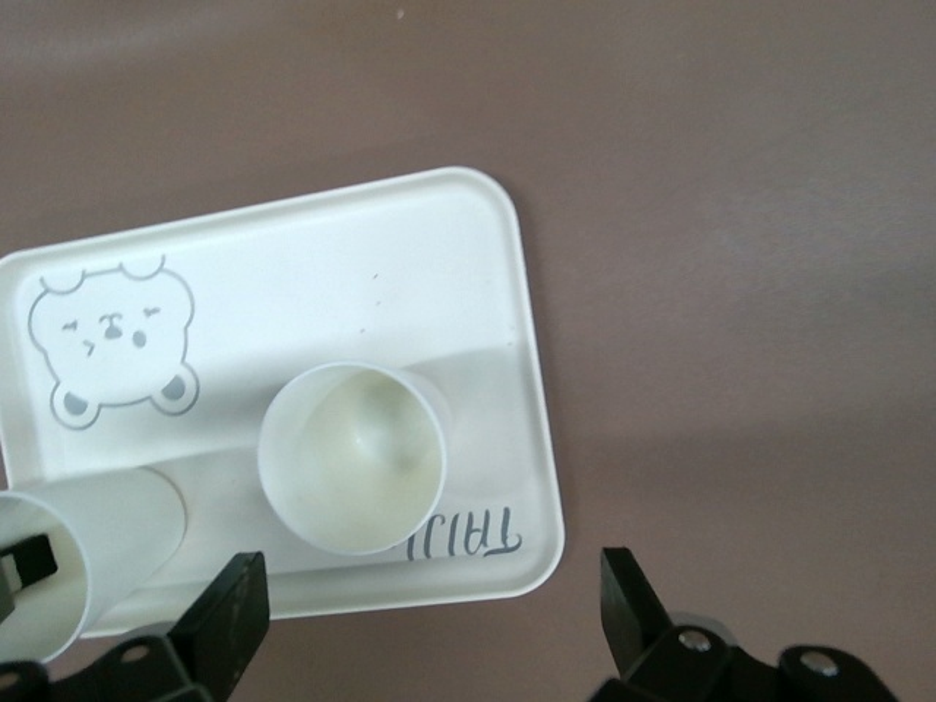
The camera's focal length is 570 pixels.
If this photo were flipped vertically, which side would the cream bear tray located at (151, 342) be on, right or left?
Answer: left
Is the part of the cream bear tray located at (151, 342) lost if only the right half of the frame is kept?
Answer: yes
